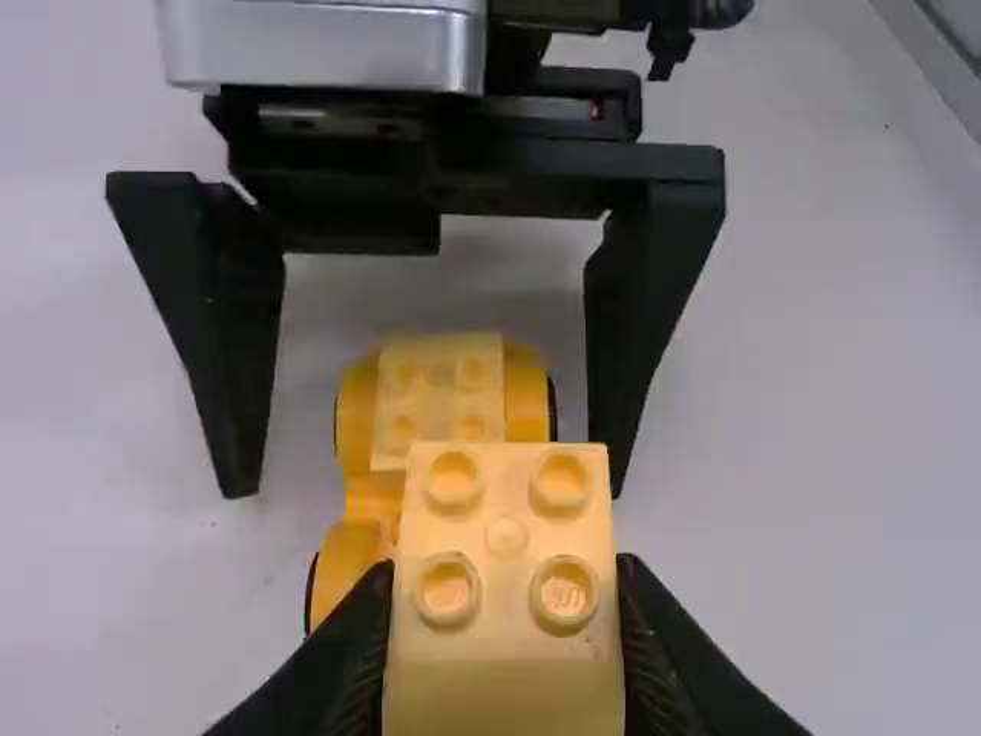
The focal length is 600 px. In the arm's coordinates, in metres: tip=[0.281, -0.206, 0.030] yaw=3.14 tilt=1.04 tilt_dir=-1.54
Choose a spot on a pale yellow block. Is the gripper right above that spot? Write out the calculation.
Pale yellow block: pixel (506, 537)
Spot straight below the gripper: (506, 591)
Gap right in the picture ≈ 0.001 m
Gap up in the picture ≈ 0.005 m
Picture right, in the arm's axes = (cos(yaw), sin(yaw)) = (cos(3.14), sin(3.14)) = (-1.000, 0.002)
Picture up, in the arm's axes = (-sin(yaw), cos(yaw)) = (-0.002, -1.000)
Move = gap right × picture right + gap up × picture up = 0.001 × (-1.000, 0.002) + 0.005 × (-0.002, -1.000) = (-0.001, -0.005) m
Target = tip + move = (0.281, -0.206) + (-0.001, -0.005) = (0.280, -0.211) m
Length of the move = √((-0.001)² + (-0.005)²) = 0.005 m
Lined up (within 0.02 m)? 0.005 < 0.02, so yes
